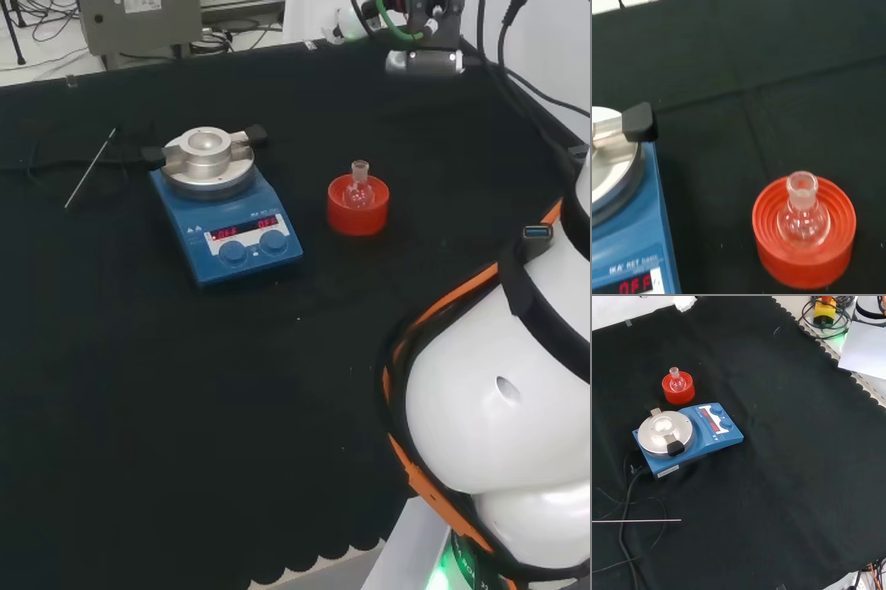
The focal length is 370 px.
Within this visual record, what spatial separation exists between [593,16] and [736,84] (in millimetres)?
387

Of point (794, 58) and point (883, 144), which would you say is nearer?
point (883, 144)

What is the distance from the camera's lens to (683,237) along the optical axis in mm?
401

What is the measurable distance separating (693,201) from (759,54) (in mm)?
293

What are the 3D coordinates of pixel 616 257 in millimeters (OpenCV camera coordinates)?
(-108, 98, 334)

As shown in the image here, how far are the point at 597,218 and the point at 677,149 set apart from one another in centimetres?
16.3

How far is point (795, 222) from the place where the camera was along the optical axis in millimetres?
339

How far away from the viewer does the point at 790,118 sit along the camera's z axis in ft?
1.655

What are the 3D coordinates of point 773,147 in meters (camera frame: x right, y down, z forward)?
(0.043, 0.000, 0.473)

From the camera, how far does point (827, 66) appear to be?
22.45 inches

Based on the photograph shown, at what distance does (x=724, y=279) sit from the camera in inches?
14.36

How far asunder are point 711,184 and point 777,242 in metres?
0.128

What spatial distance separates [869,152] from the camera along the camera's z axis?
0.450 metres

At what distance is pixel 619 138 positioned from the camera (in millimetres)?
365

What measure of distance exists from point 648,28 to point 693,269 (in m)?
0.493

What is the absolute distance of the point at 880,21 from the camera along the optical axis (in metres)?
0.634

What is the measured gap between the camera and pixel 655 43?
26.31 inches

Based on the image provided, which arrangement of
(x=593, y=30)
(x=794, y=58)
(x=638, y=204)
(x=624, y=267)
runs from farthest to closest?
(x=593, y=30), (x=794, y=58), (x=638, y=204), (x=624, y=267)

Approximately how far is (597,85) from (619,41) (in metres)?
0.123

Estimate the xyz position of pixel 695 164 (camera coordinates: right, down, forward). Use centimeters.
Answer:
(-5.5, 2.3, 46.7)

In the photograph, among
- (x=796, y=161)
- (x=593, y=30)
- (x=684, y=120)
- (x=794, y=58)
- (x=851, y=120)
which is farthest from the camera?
(x=593, y=30)

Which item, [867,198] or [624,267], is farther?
[867,198]

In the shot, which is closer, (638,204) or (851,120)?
(638,204)
